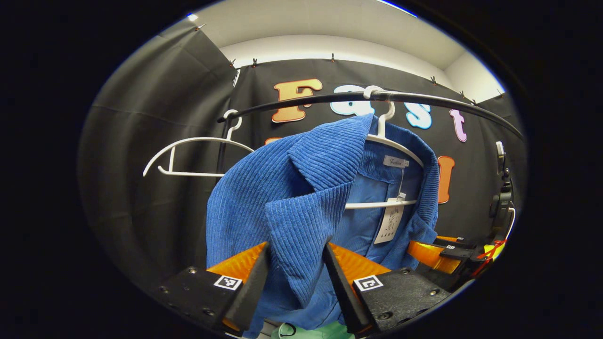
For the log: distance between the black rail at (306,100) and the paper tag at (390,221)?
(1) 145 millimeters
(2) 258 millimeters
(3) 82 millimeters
2

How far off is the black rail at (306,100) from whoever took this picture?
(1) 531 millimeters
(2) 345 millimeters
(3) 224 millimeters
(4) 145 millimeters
3

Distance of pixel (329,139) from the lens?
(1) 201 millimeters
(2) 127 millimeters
2

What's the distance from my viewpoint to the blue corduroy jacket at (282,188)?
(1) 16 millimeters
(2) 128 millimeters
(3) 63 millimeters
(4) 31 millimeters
2

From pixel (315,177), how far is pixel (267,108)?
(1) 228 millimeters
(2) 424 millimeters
1

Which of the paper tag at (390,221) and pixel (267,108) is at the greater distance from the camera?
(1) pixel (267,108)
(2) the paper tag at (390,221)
1

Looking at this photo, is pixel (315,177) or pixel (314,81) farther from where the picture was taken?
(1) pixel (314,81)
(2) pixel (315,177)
1

